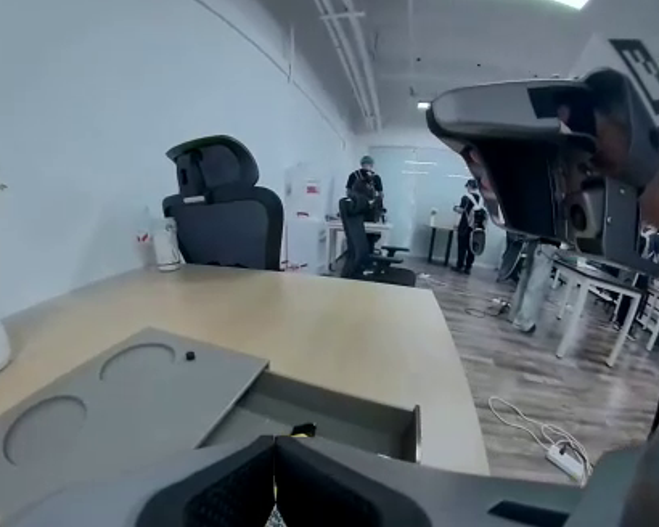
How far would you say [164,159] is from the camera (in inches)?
34.10

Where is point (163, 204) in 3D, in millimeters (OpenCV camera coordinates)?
(-605, -250, 781)

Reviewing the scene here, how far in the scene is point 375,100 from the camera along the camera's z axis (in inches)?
148.48

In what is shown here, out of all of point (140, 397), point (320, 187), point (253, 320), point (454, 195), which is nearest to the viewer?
point (140, 397)

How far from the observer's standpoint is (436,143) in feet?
15.435

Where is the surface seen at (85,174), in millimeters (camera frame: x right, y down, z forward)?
(-751, -345, 540)

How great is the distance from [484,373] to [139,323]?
5.838 feet

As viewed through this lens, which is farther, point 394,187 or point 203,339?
point 394,187

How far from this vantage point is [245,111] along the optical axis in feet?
4.642

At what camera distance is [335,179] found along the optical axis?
3683 mm

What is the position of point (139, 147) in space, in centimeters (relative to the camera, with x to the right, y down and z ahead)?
(-69.0, -49.4, 73.5)

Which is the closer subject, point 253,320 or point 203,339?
point 203,339

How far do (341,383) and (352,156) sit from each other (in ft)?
17.088

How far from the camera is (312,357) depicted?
1.000 feet

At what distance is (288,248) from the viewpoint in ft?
6.895

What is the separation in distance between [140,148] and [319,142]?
2.395 m

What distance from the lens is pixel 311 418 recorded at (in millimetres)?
196

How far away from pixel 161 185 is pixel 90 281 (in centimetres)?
49.6

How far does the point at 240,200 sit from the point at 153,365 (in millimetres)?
577

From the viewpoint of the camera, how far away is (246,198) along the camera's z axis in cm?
66.6

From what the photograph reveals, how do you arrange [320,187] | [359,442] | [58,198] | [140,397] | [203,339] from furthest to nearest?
[320,187] → [58,198] → [203,339] → [359,442] → [140,397]

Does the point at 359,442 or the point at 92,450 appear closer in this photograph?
the point at 92,450

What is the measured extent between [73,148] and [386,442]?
1.039m
